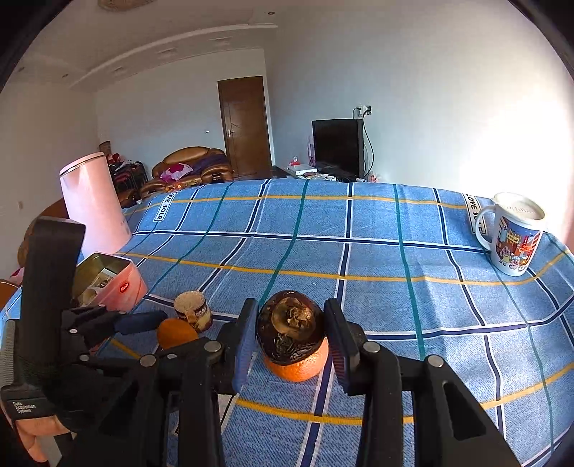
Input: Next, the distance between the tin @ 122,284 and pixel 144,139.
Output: Approximately 172.7 inches.
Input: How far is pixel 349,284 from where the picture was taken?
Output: Maybe 9.2 inches.
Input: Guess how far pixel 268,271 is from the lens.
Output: Approximately 10.5 inches.
